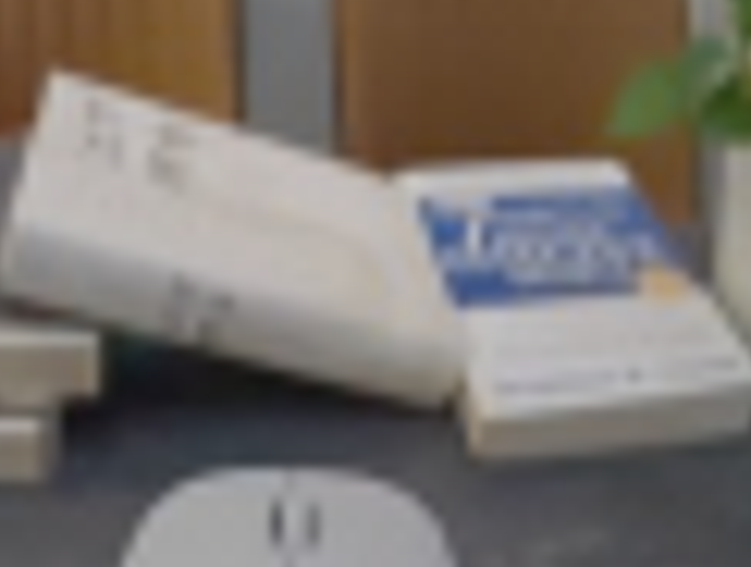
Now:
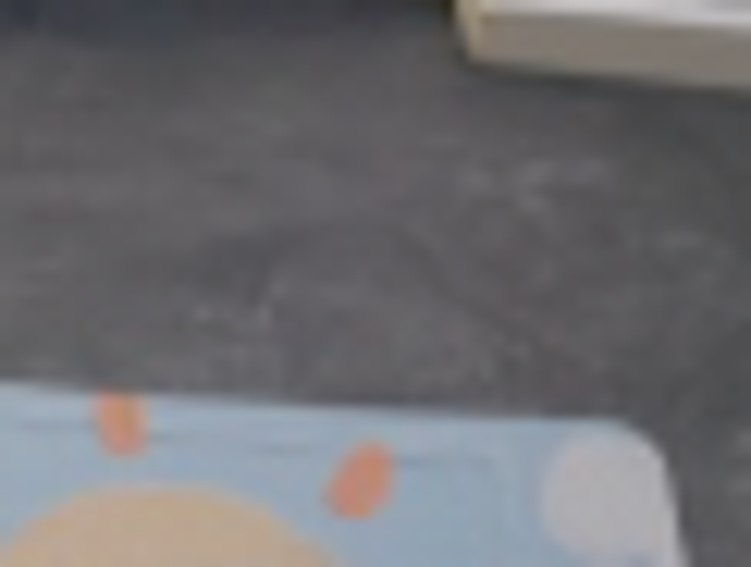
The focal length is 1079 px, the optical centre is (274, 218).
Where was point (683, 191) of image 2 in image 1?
[669, 538]
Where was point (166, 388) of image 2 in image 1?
out of view
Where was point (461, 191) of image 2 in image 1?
out of view
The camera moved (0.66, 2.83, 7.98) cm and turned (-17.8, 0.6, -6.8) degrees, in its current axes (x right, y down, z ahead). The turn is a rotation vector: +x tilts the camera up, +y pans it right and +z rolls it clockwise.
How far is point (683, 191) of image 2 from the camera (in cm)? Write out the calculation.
Match in image 1: (669, 538)
Lens distortion: too large to triangulate
Estimated depth: about 36.7 cm
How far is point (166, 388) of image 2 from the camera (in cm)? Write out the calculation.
Match in image 1: out of view, so can't triangulate
Estimated depth: about 29.6 cm
